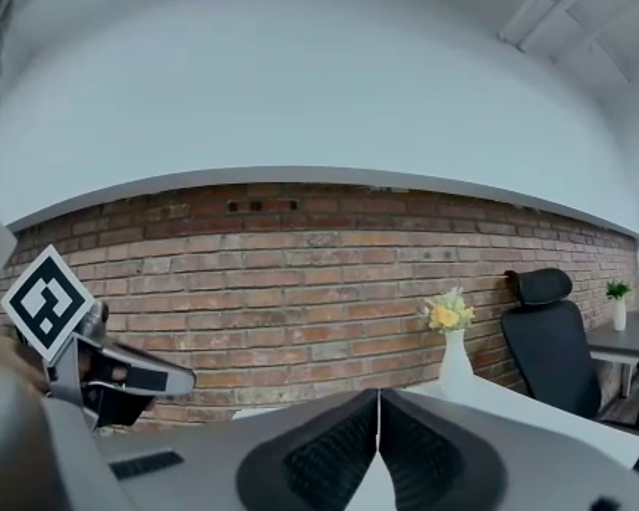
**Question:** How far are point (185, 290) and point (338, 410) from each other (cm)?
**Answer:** about 73.5cm

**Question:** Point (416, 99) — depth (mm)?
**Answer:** about 685mm

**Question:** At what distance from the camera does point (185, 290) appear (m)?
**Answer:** about 0.676m

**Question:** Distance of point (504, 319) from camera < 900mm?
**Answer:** yes

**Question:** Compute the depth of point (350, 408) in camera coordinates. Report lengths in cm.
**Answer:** about 7.9cm

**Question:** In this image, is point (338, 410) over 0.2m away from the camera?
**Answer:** no

